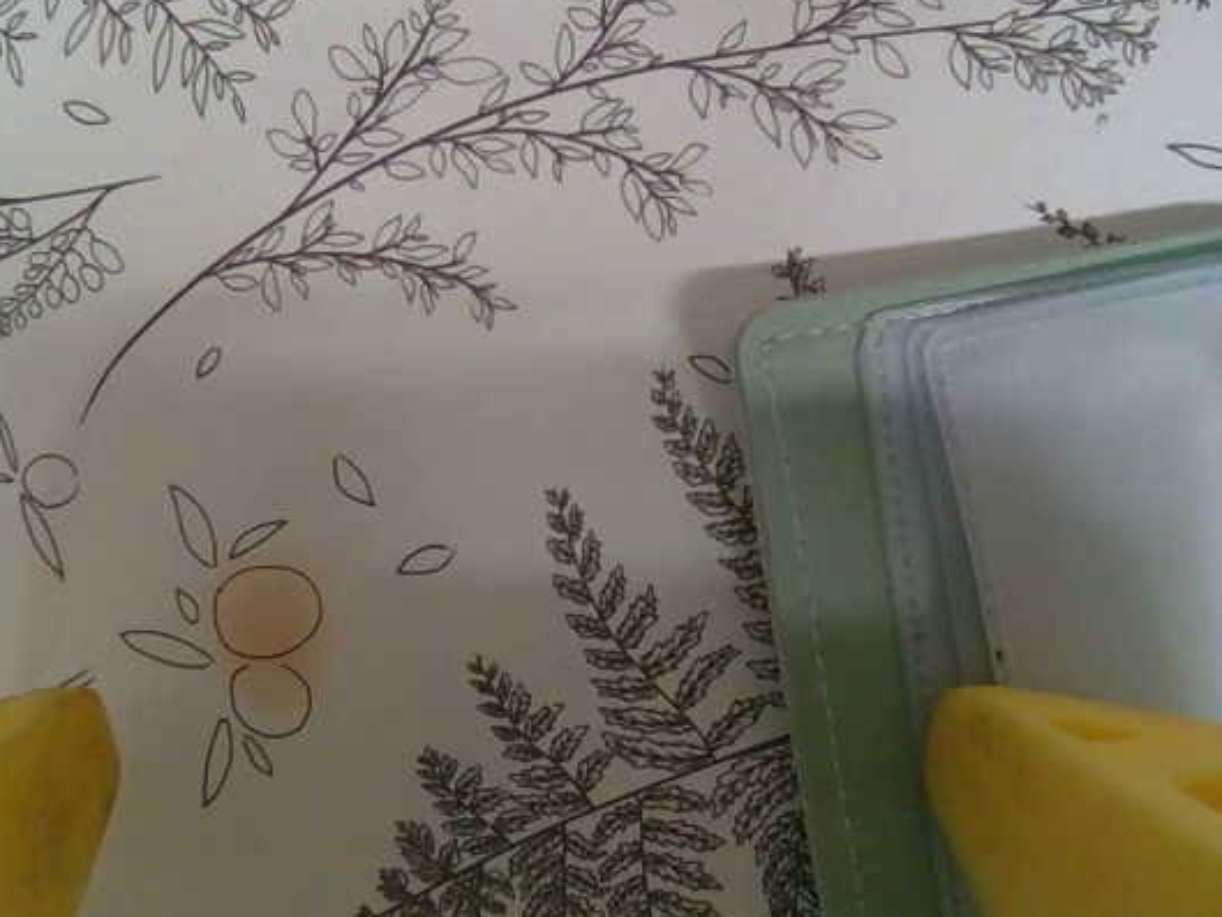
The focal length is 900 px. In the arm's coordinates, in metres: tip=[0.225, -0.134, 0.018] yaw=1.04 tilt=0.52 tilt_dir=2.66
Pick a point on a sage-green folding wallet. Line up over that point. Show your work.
Sage-green folding wallet: at (883, 601)
Spot straight below the gripper: (558, 702)
Error right in the image ≈ 0.035 m
Error up in the image ≈ 0.012 m
Image right, in the arm's axes = (cos(yaw), sin(yaw)) = (cos(1.04), sin(1.04)) = (0.506, 0.862)
Image up, in the arm's axes = (-sin(yaw), cos(yaw)) = (-0.862, 0.506)
Move = error right · image right + error up · image up = 0.035 · (0.506, 0.862) + 0.012 · (-0.862, 0.506) = (0.007, 0.036) m
Target = tip + move = (0.225, -0.134) + (0.007, 0.036) = (0.232, -0.098) m
Length of the move = √(0.007² + 0.036²) = 0.037 m
Already lined up (within 0.02 m)? 0.037 ≥ 0.02, so no
